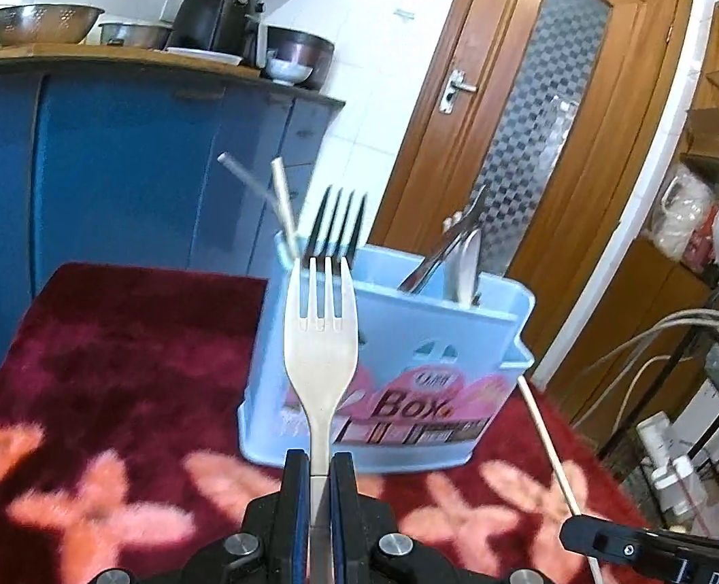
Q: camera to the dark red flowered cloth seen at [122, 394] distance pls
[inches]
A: around 10.3 in
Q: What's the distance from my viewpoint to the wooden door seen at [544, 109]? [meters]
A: around 1.356 m
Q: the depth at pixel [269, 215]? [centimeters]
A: around 139.1 cm
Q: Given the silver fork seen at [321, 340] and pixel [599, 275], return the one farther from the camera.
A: pixel [599, 275]
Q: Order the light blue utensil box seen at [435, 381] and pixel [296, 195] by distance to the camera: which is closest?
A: the light blue utensil box seen at [435, 381]
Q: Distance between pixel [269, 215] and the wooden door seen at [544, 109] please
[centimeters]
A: around 108.7 cm
